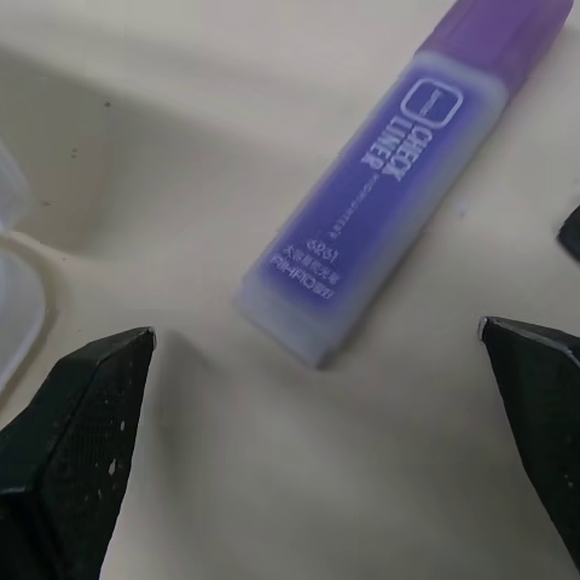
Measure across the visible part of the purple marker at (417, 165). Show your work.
True size ≈ 2.4 cm
Edge pixels: (363, 125), (449, 189)
Size in pixels = sqrt((449 - 363)^2 + (189 - 125)^2) = 107 px
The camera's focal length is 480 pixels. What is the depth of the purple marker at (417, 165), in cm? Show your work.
Depth = focal length * true size / size in pixels = 480 * 2.4 / 107 = 10.8 cm
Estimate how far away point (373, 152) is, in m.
0.104
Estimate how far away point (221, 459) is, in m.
0.104
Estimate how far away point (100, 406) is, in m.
0.073
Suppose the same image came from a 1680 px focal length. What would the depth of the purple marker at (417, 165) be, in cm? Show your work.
Depth = focal length * true size / size in pixels = 1680 * 2.4 / 107 = 37.7 cm
